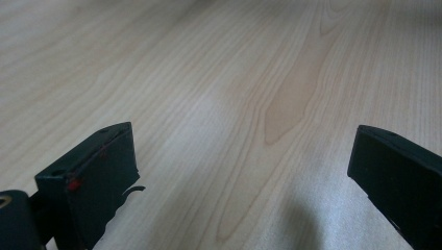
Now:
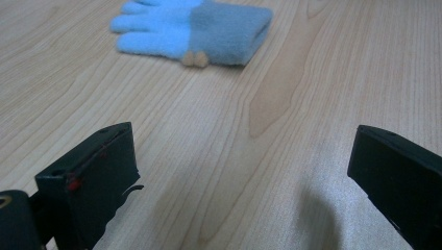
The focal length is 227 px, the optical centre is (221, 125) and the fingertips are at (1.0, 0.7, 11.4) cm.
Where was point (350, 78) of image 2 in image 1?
[361, 94]
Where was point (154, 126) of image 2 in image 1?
[174, 127]
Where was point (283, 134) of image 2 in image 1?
[296, 143]
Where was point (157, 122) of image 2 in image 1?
[177, 124]
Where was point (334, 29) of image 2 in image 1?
[345, 47]
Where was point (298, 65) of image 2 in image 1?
[311, 78]
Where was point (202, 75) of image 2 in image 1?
[220, 82]
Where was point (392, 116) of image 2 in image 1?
[400, 132]
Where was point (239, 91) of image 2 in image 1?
[255, 99]
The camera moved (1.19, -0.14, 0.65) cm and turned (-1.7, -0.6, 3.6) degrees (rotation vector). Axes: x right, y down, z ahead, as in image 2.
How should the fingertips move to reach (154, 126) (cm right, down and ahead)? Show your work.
Same point in image 1: (174, 127)
Lens distortion: small
Without the rotation = (174, 127) rotated by (1.7, 0.6, -3.6) degrees = (176, 123)
Disparity in x = 176 - 154 = 22 px
Pixels from centre = 176 - 221 = -45 px
Depth = (focal length * move right - pixels from centre * move ahead) / disparity = (227 * 1.19 - (-45) * 0.65) / 22 = (270.13 - (-29.25)) / 22 = 299.38 / 22 = 13.6 cm
Right of the camera = (x - centre x) * depth / focal length = (154 - 221) * 13.6 / 227 = -4.0 cm
Down from the camera = (y - centre y) * depth / focal length = (126 - 125) * 13.6 / 227 = 0.1 cm
Offset = (right, down, depth) - fingertips = (-4.0, 0.1, 13.6) - (1.0, 0.7, 11.4) = (-5.0, -0.6, 2.2) cm
Would the fingertips close on that exact spot? no
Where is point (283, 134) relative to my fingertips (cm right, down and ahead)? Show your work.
Same point in image 1: (296, 143)
Lens distortion: small, but the shift is too small to rely on once the turn is undone
Depth by eye ~ 12.6 cm
Right of the camera = (x - centre x) * depth / focal length = (283 - 221) * 12.6 / 227 = 3.4 cm
Down from the camera = (y - centre y) * depth / focal length = (134 - 125) * 12.6 / 227 = 0.5 cm
Offset = (right, down, depth) - fingertips = (3.4, 0.5, 12.6) - (1.0, 0.7, 11.4) = (2.4, -0.2, 1.2) cm
Would the fingertips close on that exact spot? maybe
